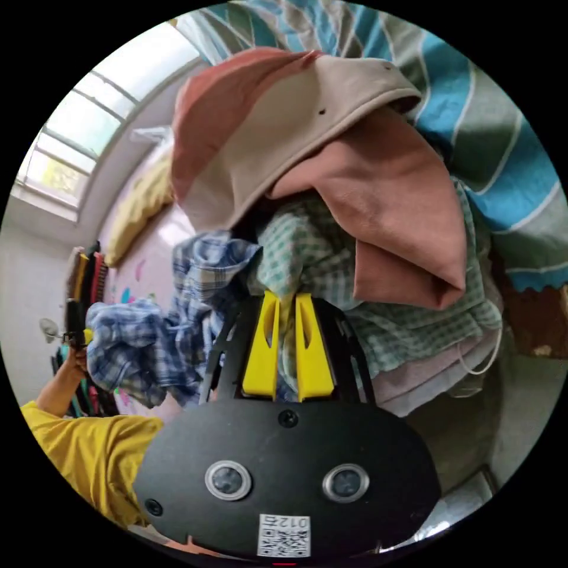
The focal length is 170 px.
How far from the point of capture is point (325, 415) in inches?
1.74

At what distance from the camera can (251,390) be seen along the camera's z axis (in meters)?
0.06

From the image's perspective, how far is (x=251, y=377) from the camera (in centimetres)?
6.4

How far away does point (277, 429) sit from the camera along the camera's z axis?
41 mm

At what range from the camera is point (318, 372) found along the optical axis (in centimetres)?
6.6
